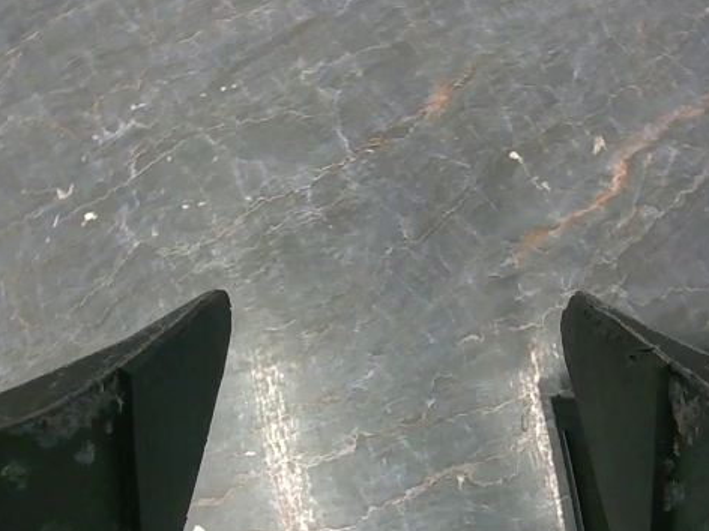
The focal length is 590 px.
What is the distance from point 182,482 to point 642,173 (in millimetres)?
294

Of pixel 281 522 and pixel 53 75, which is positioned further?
pixel 53 75

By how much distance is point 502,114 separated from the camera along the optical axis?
336 millimetres

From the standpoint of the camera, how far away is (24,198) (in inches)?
15.51

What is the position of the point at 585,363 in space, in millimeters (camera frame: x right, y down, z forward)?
(52, 22, 130)

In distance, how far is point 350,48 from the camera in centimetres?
35.6

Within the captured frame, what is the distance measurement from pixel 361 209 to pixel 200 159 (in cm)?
10.7

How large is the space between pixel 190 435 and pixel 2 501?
58mm

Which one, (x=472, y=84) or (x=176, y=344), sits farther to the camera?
(x=472, y=84)

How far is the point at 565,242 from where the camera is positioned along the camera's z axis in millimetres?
326

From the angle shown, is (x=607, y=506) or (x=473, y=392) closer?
(x=607, y=506)

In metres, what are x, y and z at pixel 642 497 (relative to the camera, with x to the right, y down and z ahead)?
(0.051, 0.041, 0.101)

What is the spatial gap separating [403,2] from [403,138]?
0.086 metres

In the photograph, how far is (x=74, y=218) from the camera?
0.386 m

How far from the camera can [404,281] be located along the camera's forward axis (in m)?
0.343

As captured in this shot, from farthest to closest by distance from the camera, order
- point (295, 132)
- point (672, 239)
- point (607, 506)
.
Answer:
1. point (295, 132)
2. point (672, 239)
3. point (607, 506)

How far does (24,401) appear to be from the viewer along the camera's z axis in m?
0.088

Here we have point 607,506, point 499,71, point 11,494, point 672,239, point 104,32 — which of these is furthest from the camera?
point 104,32

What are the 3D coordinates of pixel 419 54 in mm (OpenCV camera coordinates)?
(40, -127, 347)

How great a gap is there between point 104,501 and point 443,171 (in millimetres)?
280

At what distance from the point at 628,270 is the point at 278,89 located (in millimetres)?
234

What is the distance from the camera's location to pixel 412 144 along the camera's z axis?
0.346 metres

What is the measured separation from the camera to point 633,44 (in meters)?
0.323
